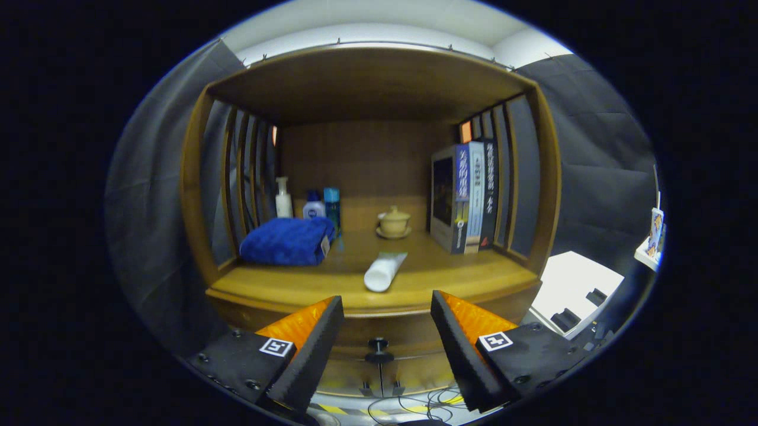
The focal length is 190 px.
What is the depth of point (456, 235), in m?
0.36
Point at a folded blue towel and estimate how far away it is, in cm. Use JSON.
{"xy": [288, 241], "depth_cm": 31.7}
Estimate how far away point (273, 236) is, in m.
0.32
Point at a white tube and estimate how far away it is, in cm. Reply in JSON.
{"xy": [384, 270], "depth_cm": 24.1}
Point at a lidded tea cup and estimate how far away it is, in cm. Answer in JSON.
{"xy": [394, 223], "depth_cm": 46.8}
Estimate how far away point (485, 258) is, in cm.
33.5
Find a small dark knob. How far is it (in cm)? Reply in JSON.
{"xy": [378, 343], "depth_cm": 21.4}
